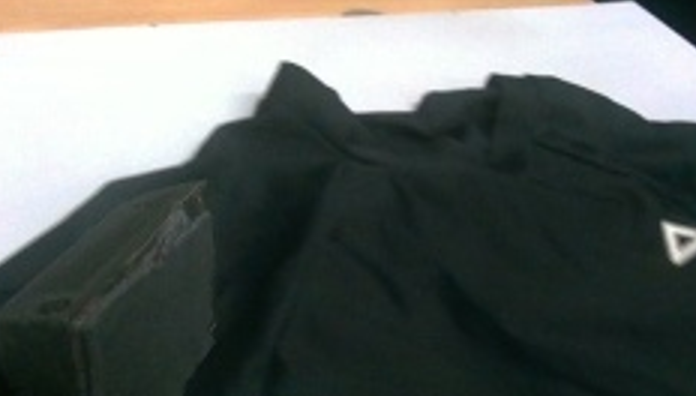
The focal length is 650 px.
Depth of the spot at pixel (x=520, y=85) from the viewer?
A. 64.2 centimeters
B. 121.1 centimeters
C. 34.1 centimeters
D. 18.1 centimeters
=> C
In this picture, how far from the camera is the spot at pixel (x=4, y=184)?
A. 24.6 centimeters
B. 11.4 centimeters
C. 2.4 centimeters
D. 5.3 centimeters
=> A
For the spot at pixel (x=586, y=55) and the spot at pixel (x=553, y=238), how much farther from the camera is the first?
A. 16.1 centimeters
B. 30.8 centimeters
=> A
Where along the depth axis is the spot at pixel (x=583, y=193), counting from the camera?
A. 51.4 centimeters
B. 30.7 centimeters
=> B
